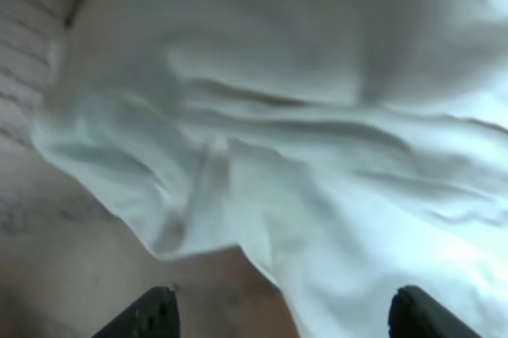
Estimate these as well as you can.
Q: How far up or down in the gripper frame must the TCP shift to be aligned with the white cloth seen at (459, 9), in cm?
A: up by 4.7
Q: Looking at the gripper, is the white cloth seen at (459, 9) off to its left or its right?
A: right
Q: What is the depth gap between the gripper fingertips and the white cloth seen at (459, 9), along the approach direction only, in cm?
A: 7.4
